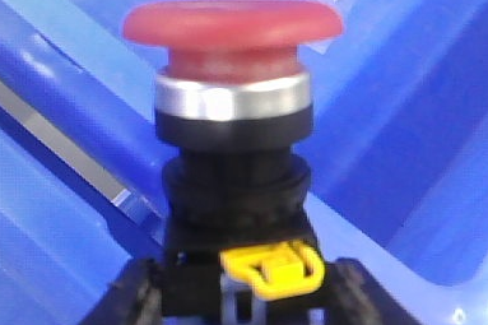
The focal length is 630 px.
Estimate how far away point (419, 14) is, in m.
0.429
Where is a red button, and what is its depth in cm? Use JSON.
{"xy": [231, 40], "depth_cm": 10.4}
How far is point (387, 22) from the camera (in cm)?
42.2
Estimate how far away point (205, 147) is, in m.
0.112
